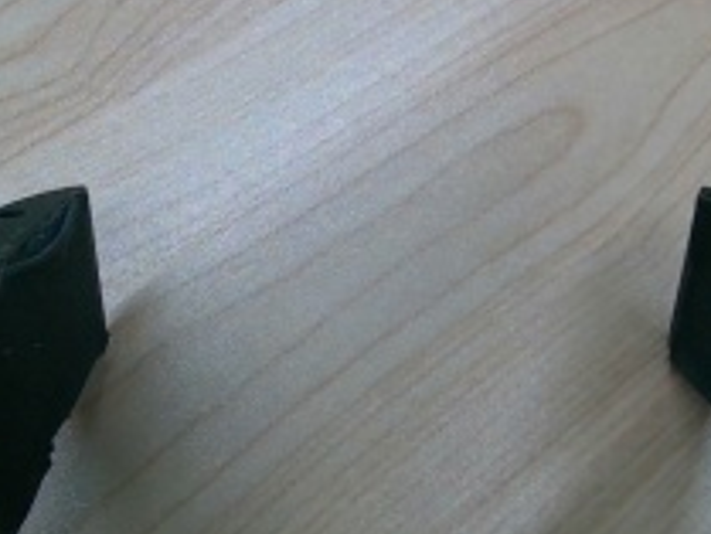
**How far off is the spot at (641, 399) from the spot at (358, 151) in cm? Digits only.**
5.4

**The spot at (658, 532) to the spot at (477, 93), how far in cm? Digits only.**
6.9

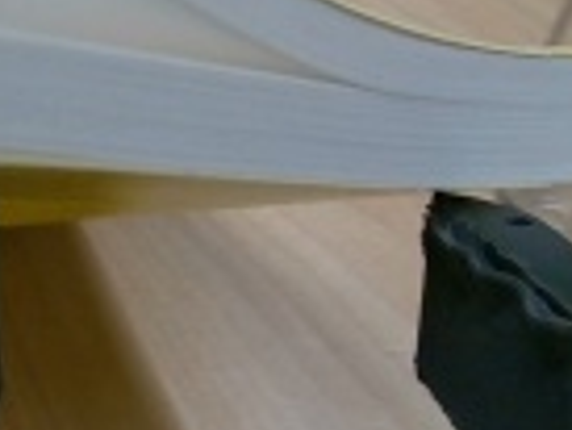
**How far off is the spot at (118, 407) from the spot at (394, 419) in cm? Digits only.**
6.5

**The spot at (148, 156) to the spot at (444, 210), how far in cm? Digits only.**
3.7

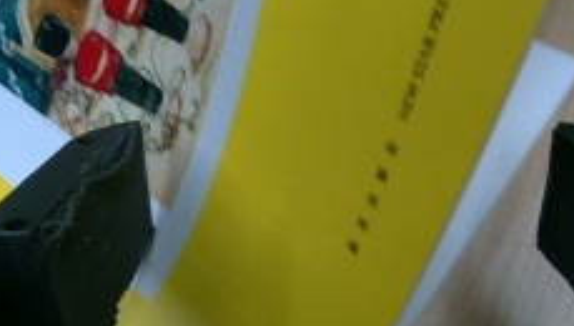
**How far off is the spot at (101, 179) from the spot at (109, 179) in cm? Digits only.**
0.2

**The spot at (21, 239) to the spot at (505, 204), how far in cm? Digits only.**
10.4

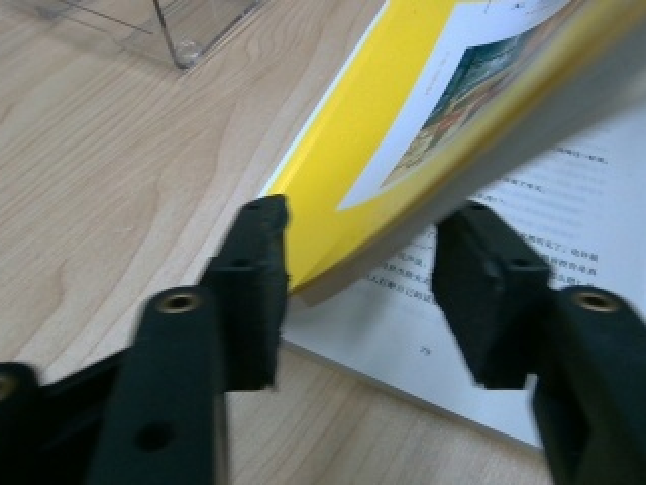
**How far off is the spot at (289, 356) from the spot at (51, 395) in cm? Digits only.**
9.3

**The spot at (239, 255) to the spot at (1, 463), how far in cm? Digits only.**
4.5

